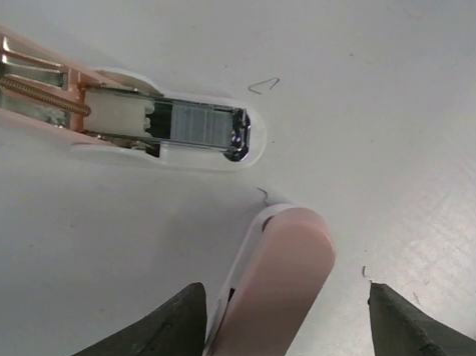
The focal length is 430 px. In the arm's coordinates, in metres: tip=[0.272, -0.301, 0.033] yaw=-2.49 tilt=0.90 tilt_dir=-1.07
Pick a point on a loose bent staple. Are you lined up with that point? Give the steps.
Loose bent staple: pixel (267, 84)
Where the gripper would land if it went straight down: (288, 293)
Error right in the image: about -0.004 m
Error up in the image: about 0.080 m
Image right, in the arm's axes = (cos(yaw), sin(yaw)) = (cos(-2.49), sin(-2.49)) = (-0.795, -0.606)
Image up, in the arm's axes = (-sin(yaw), cos(yaw)) = (0.606, -0.795)
Move = error right * image right + error up * image up = -0.004 * (-0.795, -0.606) + 0.080 * (0.606, -0.795) = (0.052, -0.061) m
Goal = tip + move = (0.272, -0.301) + (0.052, -0.061) = (0.324, -0.362) m
Distance to move = sqrt(0.052^2 + (-0.061)^2) = 0.080 m
Lined up (within 0.02 m)? 0.080 >= 0.02, so no
